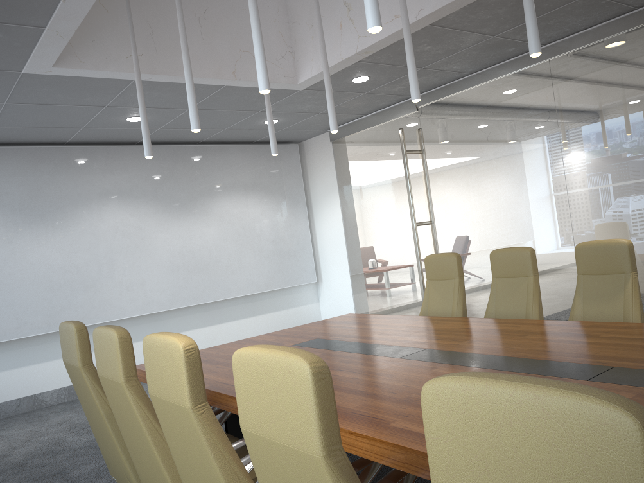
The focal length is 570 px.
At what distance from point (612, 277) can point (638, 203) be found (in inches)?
75.8

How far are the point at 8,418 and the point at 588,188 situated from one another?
7473 mm

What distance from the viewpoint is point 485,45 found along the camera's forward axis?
6.03 meters

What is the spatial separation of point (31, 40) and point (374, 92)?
4.24 meters

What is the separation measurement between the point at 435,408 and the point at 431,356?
247 cm

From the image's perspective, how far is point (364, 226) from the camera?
9.11 meters

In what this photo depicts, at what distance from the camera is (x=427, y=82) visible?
7258 millimetres

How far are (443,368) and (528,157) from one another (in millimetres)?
4293

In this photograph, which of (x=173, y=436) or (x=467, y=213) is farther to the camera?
(x=467, y=213)

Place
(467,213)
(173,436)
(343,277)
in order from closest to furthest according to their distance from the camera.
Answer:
(173,436)
(467,213)
(343,277)

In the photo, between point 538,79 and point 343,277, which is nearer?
point 538,79

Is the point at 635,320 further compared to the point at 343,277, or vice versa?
the point at 343,277

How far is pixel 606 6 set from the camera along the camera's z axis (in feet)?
17.5

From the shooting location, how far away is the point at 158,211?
27.8 ft

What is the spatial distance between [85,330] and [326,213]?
6773 millimetres

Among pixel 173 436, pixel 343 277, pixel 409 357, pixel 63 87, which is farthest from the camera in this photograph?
pixel 343 277

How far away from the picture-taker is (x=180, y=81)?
229 inches

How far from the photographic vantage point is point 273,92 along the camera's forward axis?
22.1 feet

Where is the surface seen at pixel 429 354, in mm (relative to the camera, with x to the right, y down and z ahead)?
(674, 704, 3557)

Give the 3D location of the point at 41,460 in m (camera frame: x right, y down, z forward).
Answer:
(-2.63, 2.06, 5.35)

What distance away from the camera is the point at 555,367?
287 centimetres

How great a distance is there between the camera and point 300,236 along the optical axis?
9985 millimetres

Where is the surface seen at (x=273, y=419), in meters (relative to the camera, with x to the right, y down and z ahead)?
(-0.14, 0.50, 1.60)
